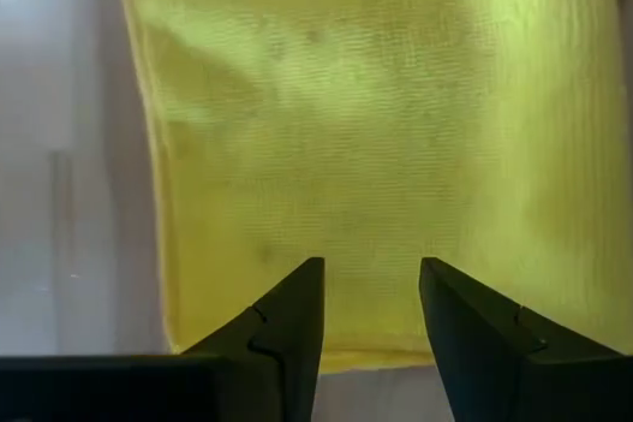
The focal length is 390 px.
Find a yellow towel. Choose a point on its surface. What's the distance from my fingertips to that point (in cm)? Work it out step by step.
Where the fingertips would meet: pixel (378, 277), depth ≈ 11.0 cm
Yellow towel: pixel (389, 122), depth ≈ 12.6 cm
Forward = object depth - fingertip depth = 12.6 - 11.0 = 1.6 cm
Right of the fingertips ≈ 0.5 cm
Down from the fingertips ≈ -4.7 cm
Distance = sqrt(forward^2 + right^2 + down^2) = sqrt(1.6^2 + 0.5^2 + (-4.7)^2) = 5.0 cm
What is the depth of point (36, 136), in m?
0.16
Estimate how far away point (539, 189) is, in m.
0.12
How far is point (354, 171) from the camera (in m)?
0.13
